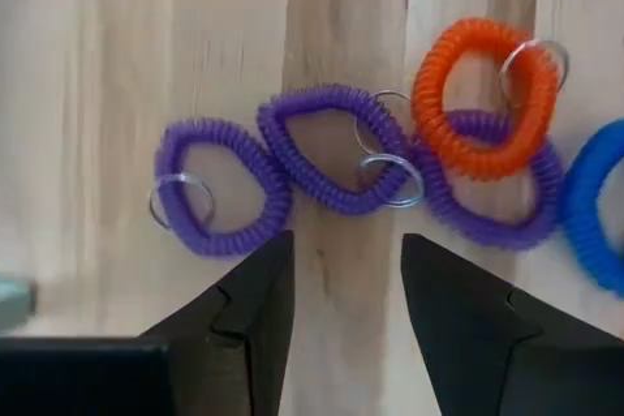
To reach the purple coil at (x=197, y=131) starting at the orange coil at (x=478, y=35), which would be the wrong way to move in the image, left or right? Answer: Right
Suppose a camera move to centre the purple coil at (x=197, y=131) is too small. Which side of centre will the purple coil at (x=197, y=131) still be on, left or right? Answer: Left
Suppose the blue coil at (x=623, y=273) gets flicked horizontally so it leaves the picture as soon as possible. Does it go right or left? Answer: Right
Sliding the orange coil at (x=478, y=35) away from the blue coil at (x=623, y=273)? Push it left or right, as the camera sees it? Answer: Left
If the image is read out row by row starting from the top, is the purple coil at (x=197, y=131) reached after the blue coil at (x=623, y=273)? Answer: No
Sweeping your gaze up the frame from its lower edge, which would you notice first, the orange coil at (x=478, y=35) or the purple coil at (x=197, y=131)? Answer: The purple coil
